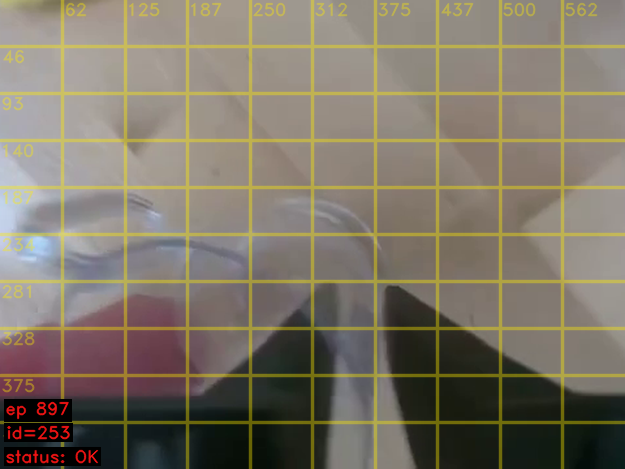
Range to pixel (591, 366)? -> ~15.6 centimetres
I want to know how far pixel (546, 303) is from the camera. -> ~15.4 centimetres
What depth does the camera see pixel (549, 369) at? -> ~16.0 centimetres
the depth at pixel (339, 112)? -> ~15.8 centimetres
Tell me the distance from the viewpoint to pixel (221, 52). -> ~16.3 centimetres
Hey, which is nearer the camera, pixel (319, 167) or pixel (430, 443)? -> Pixel (430, 443)
